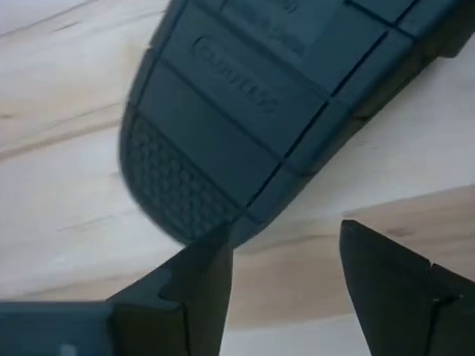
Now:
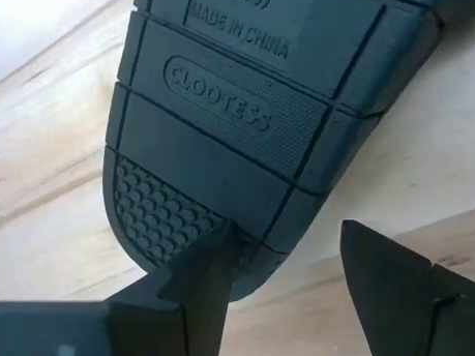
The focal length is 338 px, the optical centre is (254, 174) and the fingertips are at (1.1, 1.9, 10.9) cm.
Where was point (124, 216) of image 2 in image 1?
[134, 168]
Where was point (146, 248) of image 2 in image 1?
[148, 197]
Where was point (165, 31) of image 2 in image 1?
[201, 13]
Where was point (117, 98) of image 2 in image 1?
[145, 62]
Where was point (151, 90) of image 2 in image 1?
[178, 61]
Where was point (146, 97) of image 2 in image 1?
[171, 66]
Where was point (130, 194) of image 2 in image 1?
[142, 148]
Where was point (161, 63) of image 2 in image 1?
[192, 40]
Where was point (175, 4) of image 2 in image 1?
out of view
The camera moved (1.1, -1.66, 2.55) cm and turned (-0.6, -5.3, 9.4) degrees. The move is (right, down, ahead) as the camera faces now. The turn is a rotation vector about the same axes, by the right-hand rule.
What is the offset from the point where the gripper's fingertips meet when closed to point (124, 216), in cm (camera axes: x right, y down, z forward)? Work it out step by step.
Same point in image 1: (134, 168)
Lens distortion: small
With the camera's turn undone = (134, 168) rotated by (0.6, 5.3, -9.4) degrees = (168, 181)
Disparity in x = 168 - 124 = 44 px
Pixels from centre = 168 - 254 = -86 px
Depth = (focal length * move right - pixels from centre * move ahead) / disparity = (338 * 1.1 - (-86) * 2.55) / 44 = (371.8 - (-219.3)) / 44 = 591.1 / 44 = 13.4 cm
Right of the camera = (x - centre x) * depth / focal length = (124 - 254) * 13.4 / 338 = -5.2 cm
Down from the camera = (y - centre y) * depth / focal length = (216 - 174) * 13.4 / 338 = 1.7 cm
Offset = (right, down, depth) - fingertips = (-5.2, 1.7, 13.4) - (1.1, 1.9, 10.9) = (-6.3, -0.2, 2.5) cm
Between the fingers? no
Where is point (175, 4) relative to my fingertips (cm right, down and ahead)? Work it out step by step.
Same point in image 1: out of view, so can't triangulate
Depth ~ 9.5 cm
Right of the camera = (x - centre x) * depth / focal length = (175 - 254) * 9.5 / 338 = -2.2 cm
Down from the camera = (y - centre y) * depth / focal length = (4 - 174) * 9.5 / 338 = -4.8 cm
Offset = (right, down, depth) - fingertips = (-2.2, -4.8, 9.5) - (1.1, 1.9, 10.9) = (-3.3, -6.7, -1.4) cm
Between the fingers? no
